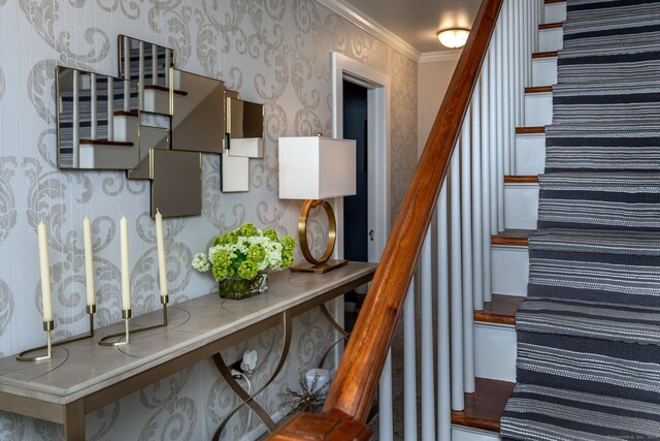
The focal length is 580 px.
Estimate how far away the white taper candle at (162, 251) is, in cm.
188.8
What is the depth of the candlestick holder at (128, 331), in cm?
182.0
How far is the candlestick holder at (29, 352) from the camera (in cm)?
166.5
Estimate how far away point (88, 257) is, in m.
1.70
